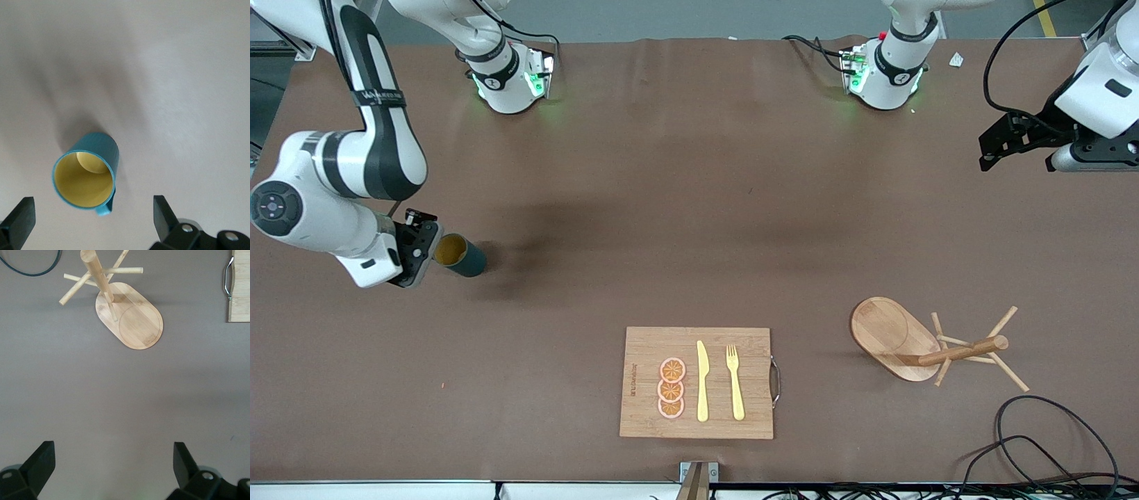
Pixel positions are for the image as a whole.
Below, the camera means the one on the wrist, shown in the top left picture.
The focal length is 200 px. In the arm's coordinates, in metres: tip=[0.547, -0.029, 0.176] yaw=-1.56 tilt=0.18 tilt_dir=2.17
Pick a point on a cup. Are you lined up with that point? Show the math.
Cup: pixel (86, 175)
Spot straight below the gripper: (110, 156)
Error right in the picture ~ -0.046 m
Error up in the picture ~ -0.055 m
Picture right, in the arm's axes = (cos(yaw), sin(yaw)) = (cos(-1.56), sin(-1.56)) = (0.011, -1.000)
Picture up, in the arm's axes = (-sin(yaw), cos(yaw)) = (1.000, 0.011)
Move = error right * picture right + error up * picture up = -0.046 * (0.011, -1.000) + (-0.055) * (1.000, 0.011) = (-0.056, 0.045) m
Target = tip + move = (0.547, -0.029) + (-0.056, 0.045) = (0.491, 0.016) m
Length of the move = sqrt((-0.056)**2 + 0.045**2) = 0.072 m
Lined up (within 0.02 m)? 0.072 >= 0.02, so no
